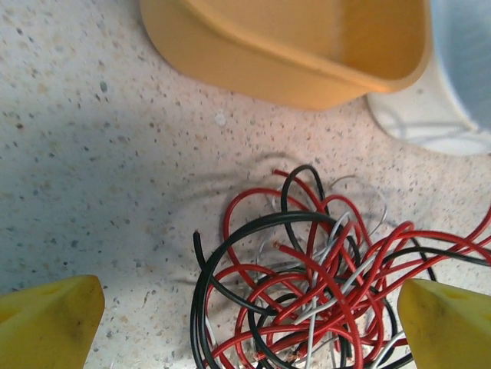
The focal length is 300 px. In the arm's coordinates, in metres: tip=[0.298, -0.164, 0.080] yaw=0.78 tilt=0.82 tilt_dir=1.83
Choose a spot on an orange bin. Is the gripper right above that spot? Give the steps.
Orange bin: at (259, 57)
Going straight down, the gripper lands at: (203, 280)
Error right in the picture ≈ 0.010 m
Error up in the picture ≈ 0.093 m
Picture right, in the arm's axes = (cos(yaw), sin(yaw)) = (cos(0.78), sin(0.78)) = (0.711, 0.703)
Picture up, in the arm's axes = (-sin(yaw), cos(yaw)) = (-0.703, 0.711)
Move = error right × picture right + error up × picture up = 0.010 × (0.711, 0.703) + 0.093 × (-0.703, 0.711) = (-0.058, 0.073) m
New position = tip + move = (0.298, -0.164) + (-0.058, 0.073) = (0.240, -0.091) m
Distance to move = √((-0.058)² + 0.073²) = 0.093 m
Lined up (within 0.02 m)? 0.093 ≥ 0.02, so no
